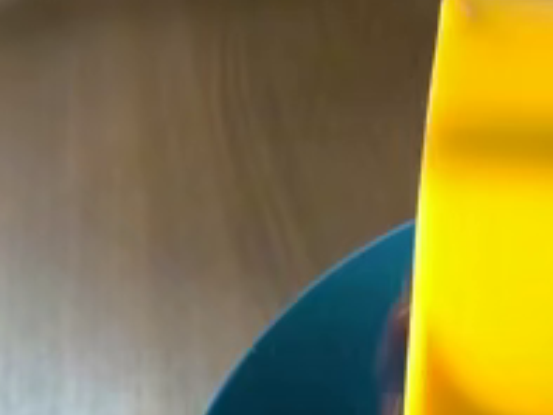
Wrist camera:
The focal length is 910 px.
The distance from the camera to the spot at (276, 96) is 56.7 cm.
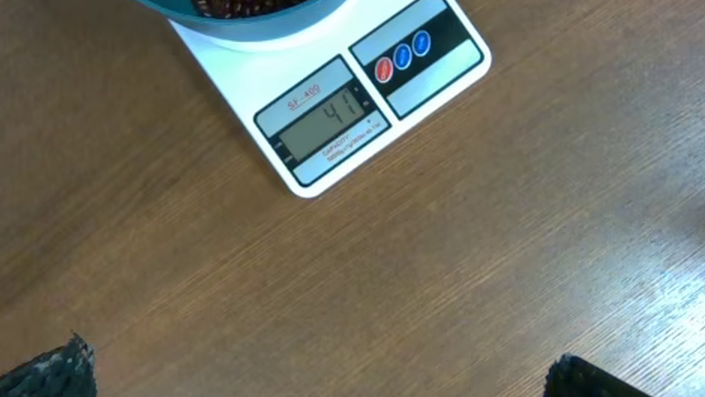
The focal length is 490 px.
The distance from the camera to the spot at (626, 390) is 8.0 cm.
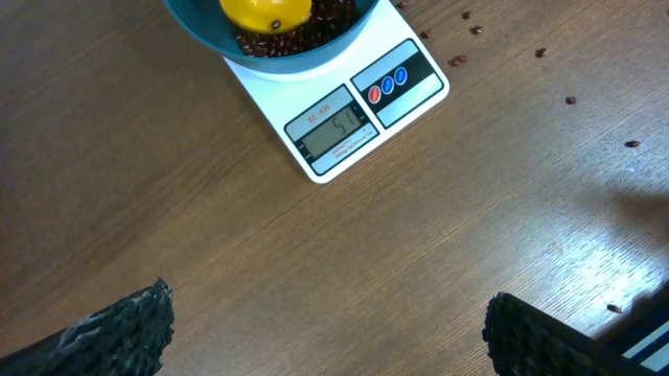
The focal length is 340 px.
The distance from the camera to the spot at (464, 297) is 30.4 cm.
